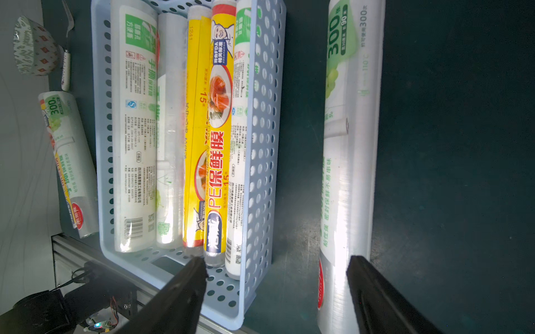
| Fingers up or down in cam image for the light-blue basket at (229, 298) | Down. |
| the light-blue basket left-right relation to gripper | Left. |
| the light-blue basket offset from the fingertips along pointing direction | 5.9cm. |
